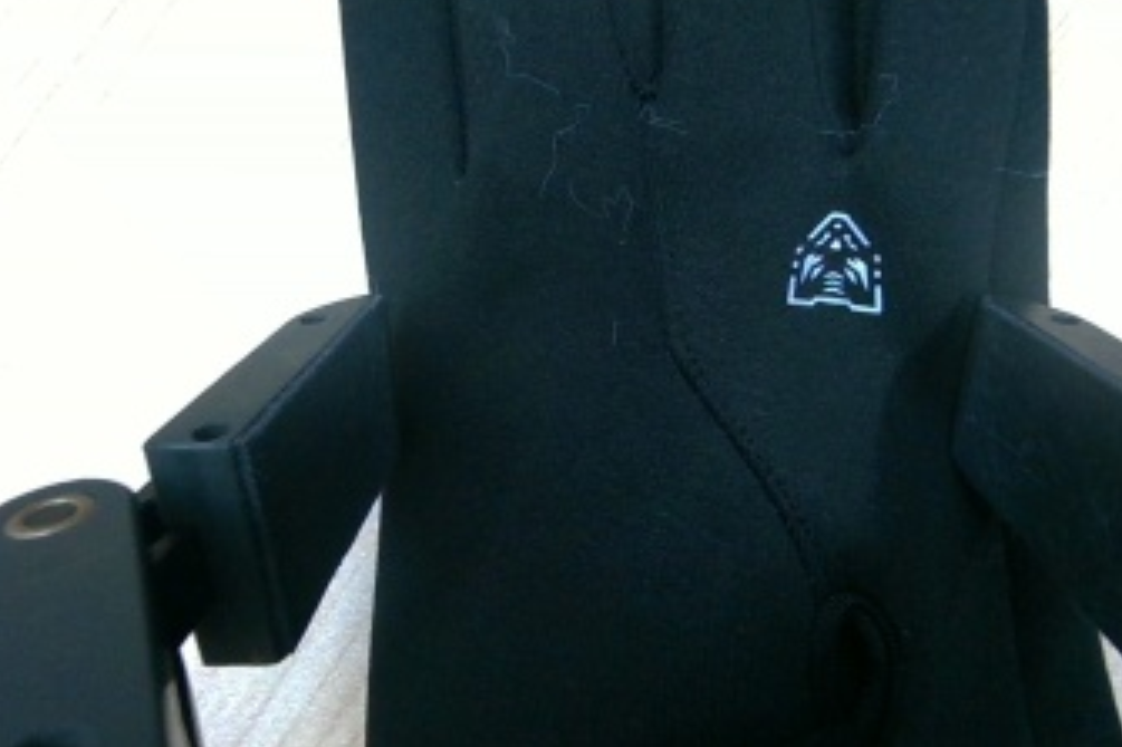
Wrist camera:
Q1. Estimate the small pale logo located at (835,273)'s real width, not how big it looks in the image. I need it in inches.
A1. Maybe 0.5 in.

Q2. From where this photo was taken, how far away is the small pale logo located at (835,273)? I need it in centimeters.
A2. The depth is 10.3 cm.

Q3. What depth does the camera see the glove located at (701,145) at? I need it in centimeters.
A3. Maybe 10.6 cm.

